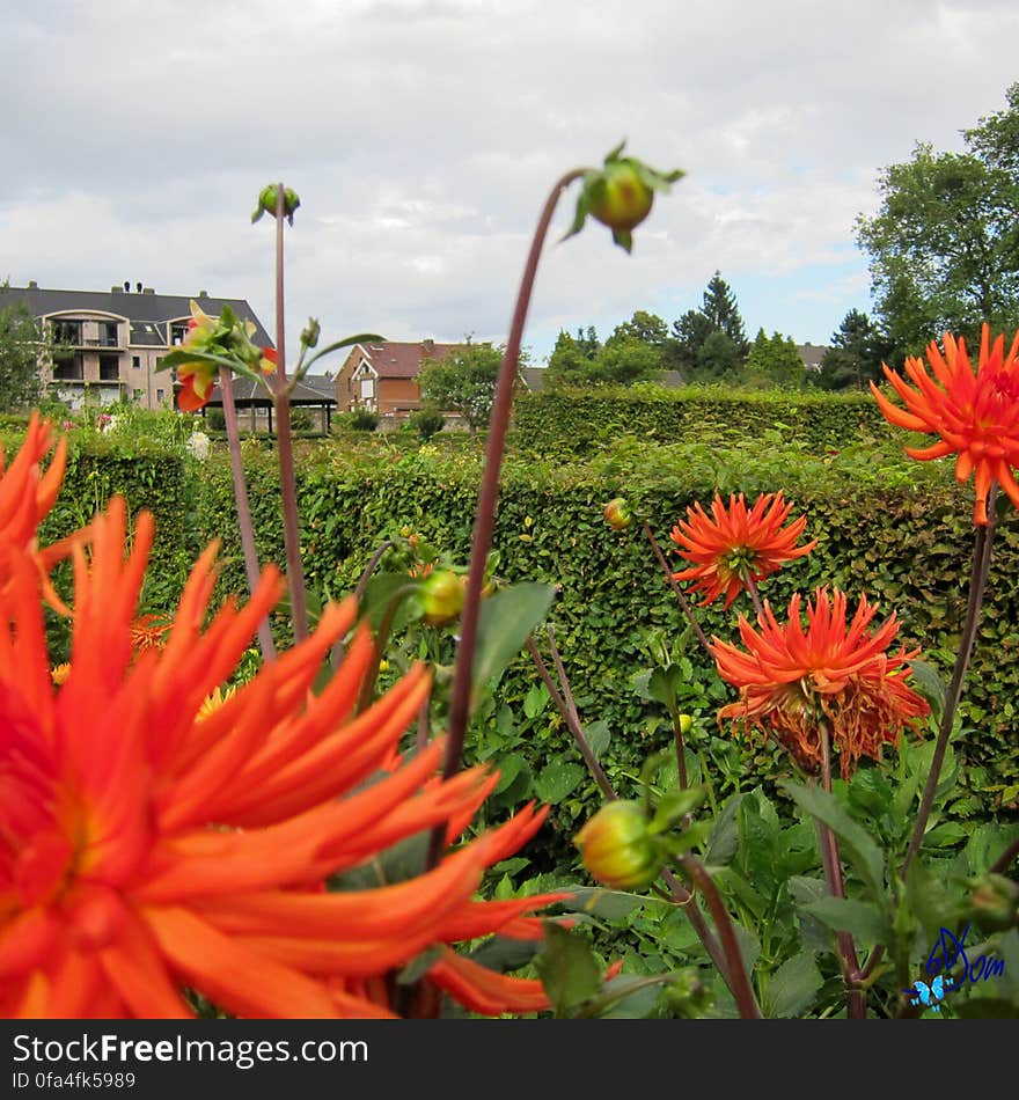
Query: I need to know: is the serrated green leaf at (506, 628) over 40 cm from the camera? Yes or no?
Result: Yes
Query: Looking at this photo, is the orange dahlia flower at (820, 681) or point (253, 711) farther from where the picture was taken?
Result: The orange dahlia flower at (820, 681)
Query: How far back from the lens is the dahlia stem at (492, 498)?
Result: 95.5 cm
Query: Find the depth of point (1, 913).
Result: 93.0 cm
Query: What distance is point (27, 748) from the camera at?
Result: 93.1 cm
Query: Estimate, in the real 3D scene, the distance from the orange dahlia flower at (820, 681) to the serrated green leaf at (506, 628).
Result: 24.8 cm
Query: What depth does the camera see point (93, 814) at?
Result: 93.2 cm
